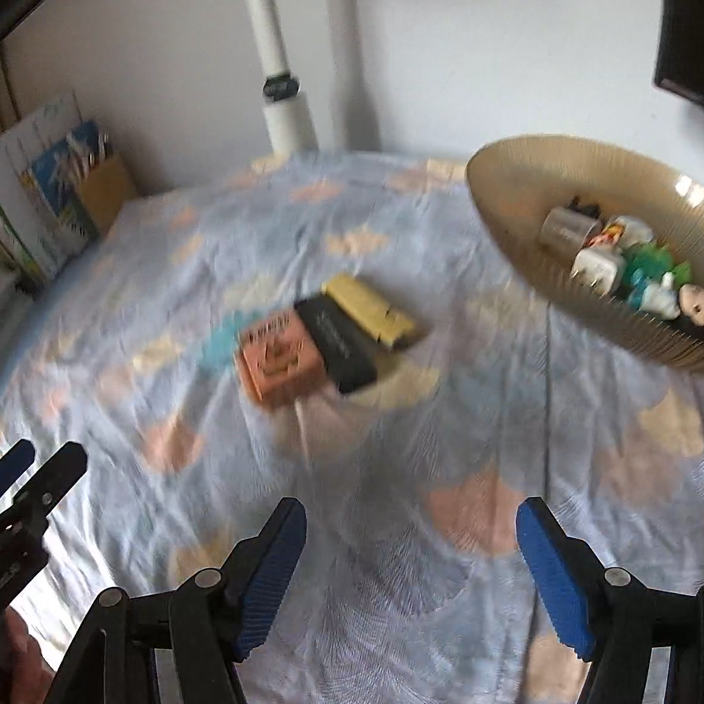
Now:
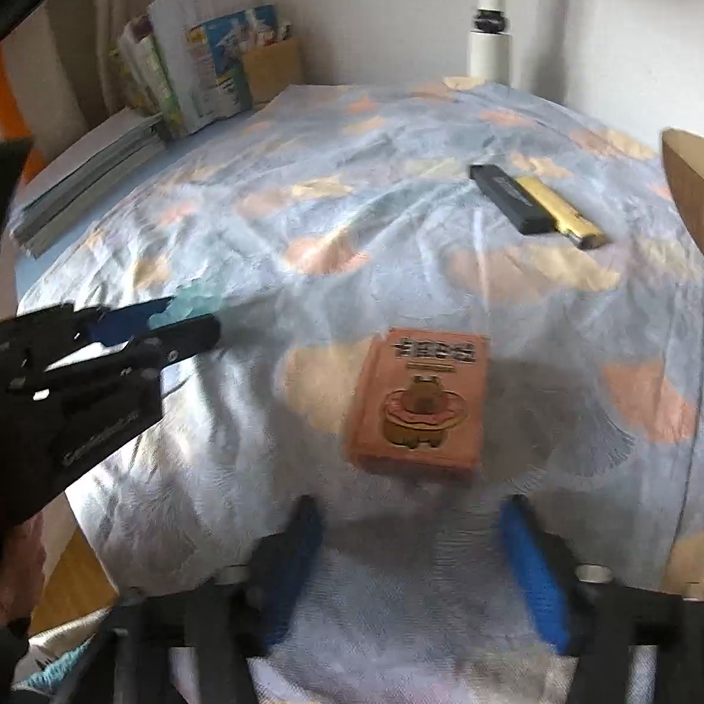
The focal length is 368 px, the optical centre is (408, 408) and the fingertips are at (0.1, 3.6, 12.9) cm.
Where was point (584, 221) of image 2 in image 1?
[396, 316]
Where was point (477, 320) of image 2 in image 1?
[302, 488]
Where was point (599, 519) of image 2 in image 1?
[445, 648]
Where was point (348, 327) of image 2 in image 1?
[205, 524]
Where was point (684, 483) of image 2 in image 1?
[532, 585]
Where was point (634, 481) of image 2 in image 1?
[476, 602]
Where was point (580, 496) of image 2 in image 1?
[421, 634]
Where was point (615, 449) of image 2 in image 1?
[450, 579]
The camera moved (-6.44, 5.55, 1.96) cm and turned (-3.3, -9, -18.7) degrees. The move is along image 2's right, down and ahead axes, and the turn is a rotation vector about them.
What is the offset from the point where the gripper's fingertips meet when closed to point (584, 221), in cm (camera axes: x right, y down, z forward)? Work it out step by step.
Same point in image 1: (396, 316)
Lens distortion: too large to triangulate
Estimated depth ≈ 18.6 cm
Right of the camera ≈ 10.9 cm
Down from the camera ≈ -11.5 cm
Offset = (right, down, depth) − fingertips = (10.9, -11.5, 18.6) − (0.1, 3.6, 12.9) = (10.8, -15.1, 5.7) cm
Between the fingers? no
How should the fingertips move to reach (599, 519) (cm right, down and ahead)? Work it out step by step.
Same point in image 1: (445, 648)
Lens distortion: too large to triangulate
Estimated depth ≈ 11.5 cm
Right of the camera ≈ 6.9 cm
Down from the camera ≈ 4.0 cm
Offset = (right, down, depth) − fingertips = (6.9, 4.0, 11.5) − (0.1, 3.6, 12.9) = (6.8, 0.4, -1.4) cm
Between the fingers? no
